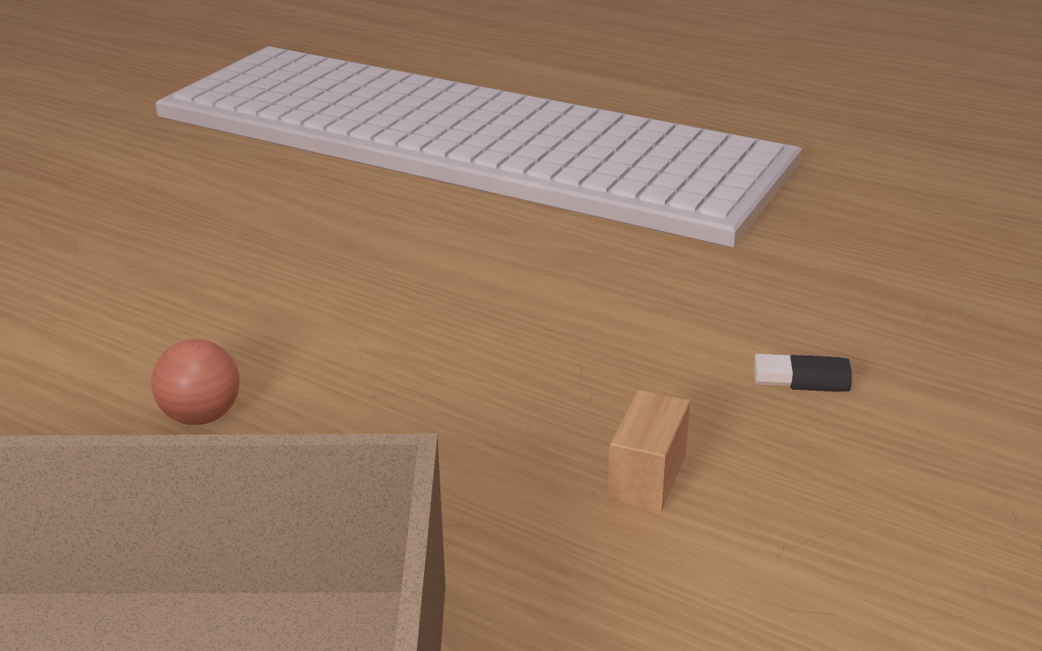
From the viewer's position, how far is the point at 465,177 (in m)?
0.788

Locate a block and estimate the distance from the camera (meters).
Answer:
(648, 450), 0.512 meters

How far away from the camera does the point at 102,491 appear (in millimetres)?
456

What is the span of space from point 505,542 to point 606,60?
1.864ft

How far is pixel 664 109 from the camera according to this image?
902mm

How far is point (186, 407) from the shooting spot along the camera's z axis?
55.9 centimetres

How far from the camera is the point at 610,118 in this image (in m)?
0.845

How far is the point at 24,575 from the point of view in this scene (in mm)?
478

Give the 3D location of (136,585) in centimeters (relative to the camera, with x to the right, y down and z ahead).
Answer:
(-14.9, 10.1, 48.1)

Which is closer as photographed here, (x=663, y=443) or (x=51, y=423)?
(x=663, y=443)

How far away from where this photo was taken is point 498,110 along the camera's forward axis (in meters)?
0.858

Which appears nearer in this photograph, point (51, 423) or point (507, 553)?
point (507, 553)

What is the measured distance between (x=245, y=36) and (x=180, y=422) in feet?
1.800

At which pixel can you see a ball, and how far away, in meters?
(195, 382), 0.557 meters

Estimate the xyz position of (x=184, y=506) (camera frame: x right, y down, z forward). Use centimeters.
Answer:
(-12.5, 6.7, 46.0)

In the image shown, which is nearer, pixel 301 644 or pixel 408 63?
pixel 301 644

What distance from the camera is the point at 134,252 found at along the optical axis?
0.724 m

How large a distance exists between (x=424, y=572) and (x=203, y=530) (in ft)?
0.383

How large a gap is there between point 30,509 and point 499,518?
184 millimetres
